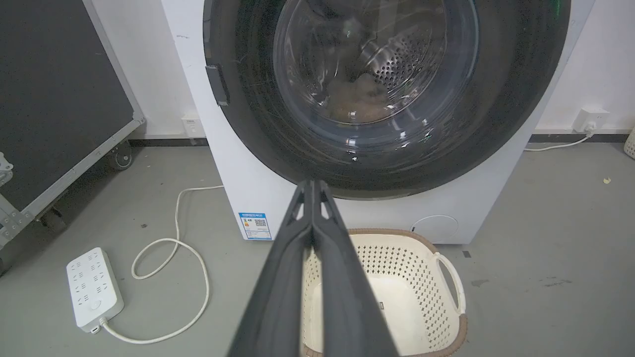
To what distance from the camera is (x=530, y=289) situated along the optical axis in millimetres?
553

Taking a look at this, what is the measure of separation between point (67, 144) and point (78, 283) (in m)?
0.453

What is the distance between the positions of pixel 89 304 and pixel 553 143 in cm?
168.6

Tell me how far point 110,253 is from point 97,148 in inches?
16.13

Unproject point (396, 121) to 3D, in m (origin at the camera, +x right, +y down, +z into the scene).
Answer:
(0.150, -0.098, 0.452)

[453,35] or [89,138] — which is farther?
[89,138]

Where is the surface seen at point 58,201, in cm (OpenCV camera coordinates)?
(-101.0, 10.8, 89.4)

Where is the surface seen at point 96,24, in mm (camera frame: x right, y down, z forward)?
(-809, -551, 834)

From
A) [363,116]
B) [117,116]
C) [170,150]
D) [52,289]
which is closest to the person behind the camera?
[363,116]

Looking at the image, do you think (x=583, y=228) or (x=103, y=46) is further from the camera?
(x=103, y=46)

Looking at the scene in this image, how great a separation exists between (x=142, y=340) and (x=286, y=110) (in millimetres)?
596

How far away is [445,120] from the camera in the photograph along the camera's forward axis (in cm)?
39.6

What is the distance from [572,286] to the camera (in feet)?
1.799

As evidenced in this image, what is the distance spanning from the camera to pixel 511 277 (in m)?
0.582

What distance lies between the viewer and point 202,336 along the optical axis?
1.699 feet

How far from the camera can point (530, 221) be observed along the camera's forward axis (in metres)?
0.707

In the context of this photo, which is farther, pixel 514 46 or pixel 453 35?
pixel 453 35

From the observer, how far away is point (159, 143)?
46.29 inches

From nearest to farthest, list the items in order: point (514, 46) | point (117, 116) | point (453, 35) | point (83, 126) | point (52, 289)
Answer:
point (514, 46) → point (453, 35) → point (52, 289) → point (83, 126) → point (117, 116)

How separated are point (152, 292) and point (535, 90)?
88.2 cm

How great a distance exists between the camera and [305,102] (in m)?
0.445

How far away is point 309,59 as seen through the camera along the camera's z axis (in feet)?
1.313

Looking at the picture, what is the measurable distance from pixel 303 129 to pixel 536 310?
25.68 inches
